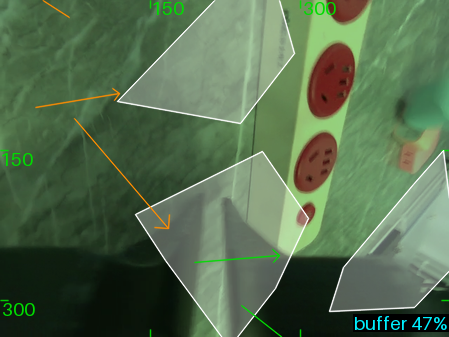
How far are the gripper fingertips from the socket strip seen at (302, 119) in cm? 6.3 cm
